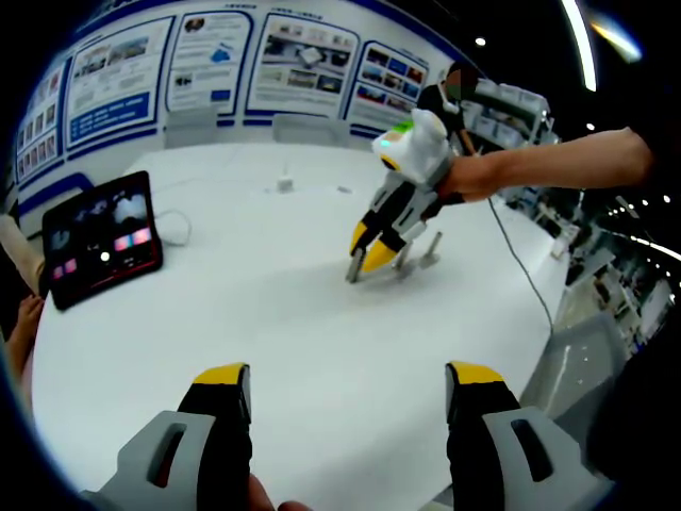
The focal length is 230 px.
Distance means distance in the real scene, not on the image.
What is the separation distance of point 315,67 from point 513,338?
92.05 inches

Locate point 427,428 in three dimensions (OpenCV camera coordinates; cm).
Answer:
(8.3, 16.8, 16.9)

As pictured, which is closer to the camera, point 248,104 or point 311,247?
point 311,247

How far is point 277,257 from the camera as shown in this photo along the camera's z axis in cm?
32.1

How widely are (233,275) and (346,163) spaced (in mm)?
713

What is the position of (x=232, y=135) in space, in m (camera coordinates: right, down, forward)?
(-1.010, -1.134, 1.640)

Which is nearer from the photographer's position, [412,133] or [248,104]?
[412,133]

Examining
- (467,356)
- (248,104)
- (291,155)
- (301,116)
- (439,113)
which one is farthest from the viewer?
(248,104)

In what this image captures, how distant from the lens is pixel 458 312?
1.031 ft

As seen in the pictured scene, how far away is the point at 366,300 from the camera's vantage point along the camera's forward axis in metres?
0.295

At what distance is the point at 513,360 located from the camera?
253mm

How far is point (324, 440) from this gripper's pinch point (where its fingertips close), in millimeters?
104

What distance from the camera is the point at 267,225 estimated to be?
37.7 cm

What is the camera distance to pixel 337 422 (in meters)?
0.166

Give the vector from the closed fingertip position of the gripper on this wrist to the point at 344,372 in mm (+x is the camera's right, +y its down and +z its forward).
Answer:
(-3, 54, 93)

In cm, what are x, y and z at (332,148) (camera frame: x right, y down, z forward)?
(-5.7, -56.2, 103.2)

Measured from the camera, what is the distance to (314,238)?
1.236 feet

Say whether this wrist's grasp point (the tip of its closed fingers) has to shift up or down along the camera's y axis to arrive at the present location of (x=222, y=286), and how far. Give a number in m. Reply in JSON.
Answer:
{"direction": "up", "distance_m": 0.026}

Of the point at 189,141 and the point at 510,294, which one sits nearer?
the point at 510,294

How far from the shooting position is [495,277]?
43.0 centimetres

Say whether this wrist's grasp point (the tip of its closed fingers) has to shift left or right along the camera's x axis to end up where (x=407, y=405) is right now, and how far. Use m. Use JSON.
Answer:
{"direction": "right", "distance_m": 0.061}

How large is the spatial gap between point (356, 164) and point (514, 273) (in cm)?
69.5

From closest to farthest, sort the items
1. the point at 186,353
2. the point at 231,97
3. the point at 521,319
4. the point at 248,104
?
the point at 186,353 → the point at 521,319 → the point at 231,97 → the point at 248,104

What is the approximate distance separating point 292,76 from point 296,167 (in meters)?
1.629

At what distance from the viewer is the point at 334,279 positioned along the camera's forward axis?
313 millimetres

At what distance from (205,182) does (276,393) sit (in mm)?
512

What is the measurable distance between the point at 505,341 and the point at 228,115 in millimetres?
2247
